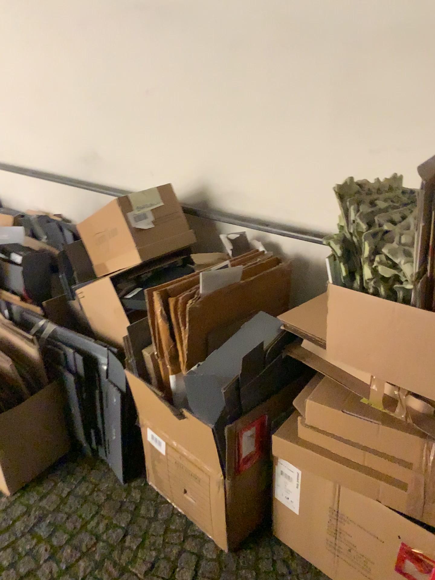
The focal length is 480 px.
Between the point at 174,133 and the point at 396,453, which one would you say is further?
the point at 174,133

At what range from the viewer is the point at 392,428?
104 cm

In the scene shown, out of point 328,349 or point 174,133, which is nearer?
point 328,349

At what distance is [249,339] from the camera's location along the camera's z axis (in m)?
1.33

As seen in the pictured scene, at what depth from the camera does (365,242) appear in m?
1.02

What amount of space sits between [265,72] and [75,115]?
116cm

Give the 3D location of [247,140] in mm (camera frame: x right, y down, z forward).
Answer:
(109, -514, 1721)

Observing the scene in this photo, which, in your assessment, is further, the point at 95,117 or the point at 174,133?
the point at 95,117

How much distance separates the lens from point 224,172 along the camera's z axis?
184cm

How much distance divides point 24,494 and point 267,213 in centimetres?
134

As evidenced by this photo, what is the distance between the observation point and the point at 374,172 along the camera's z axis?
4.70 ft

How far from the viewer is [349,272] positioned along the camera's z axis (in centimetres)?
106

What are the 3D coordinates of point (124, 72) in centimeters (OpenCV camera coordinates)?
(-39, -89, 203)

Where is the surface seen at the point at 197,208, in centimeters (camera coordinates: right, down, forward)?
(-8, -31, 199)

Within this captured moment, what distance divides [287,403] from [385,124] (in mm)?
870

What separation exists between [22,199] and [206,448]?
2.19 metres

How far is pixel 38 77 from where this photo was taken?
2.46m

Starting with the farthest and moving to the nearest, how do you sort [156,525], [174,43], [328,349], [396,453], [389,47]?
[174,43]
[156,525]
[389,47]
[328,349]
[396,453]

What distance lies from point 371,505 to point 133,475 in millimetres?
925

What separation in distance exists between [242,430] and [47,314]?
1.10 metres

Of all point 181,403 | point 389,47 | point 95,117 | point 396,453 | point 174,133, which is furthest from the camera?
point 95,117

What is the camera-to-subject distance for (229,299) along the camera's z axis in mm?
1449

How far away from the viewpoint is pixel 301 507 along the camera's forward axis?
1.38 meters
